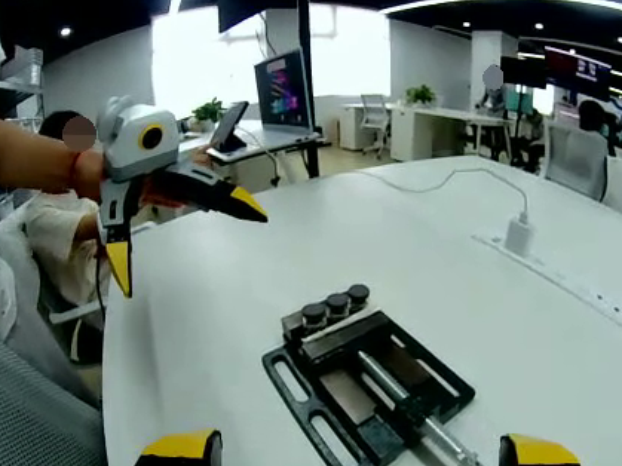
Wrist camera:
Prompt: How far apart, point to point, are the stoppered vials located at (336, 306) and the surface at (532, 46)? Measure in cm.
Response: 622.7 cm

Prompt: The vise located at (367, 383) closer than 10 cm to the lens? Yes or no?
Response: no

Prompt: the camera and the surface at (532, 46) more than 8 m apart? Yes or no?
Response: no

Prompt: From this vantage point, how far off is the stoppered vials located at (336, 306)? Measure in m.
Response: 0.256 m

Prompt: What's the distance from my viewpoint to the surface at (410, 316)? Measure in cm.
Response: 32.5 cm

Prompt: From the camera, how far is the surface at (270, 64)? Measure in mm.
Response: 869 mm

